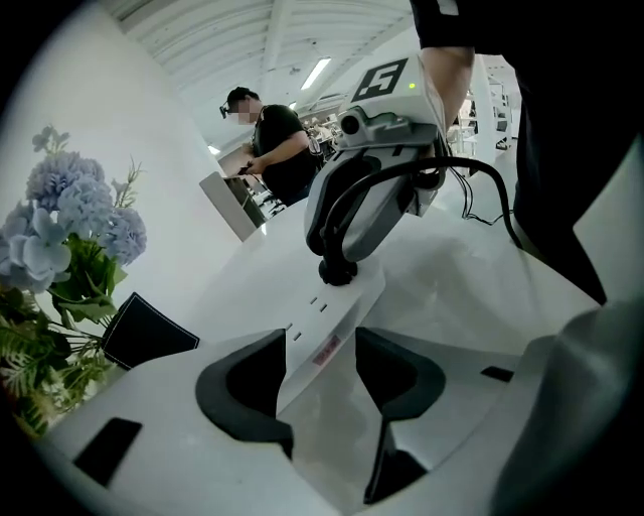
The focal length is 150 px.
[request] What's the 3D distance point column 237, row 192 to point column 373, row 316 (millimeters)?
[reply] approx. 1291 mm
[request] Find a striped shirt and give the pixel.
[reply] not found
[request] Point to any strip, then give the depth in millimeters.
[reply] column 325, row 333, 107 mm
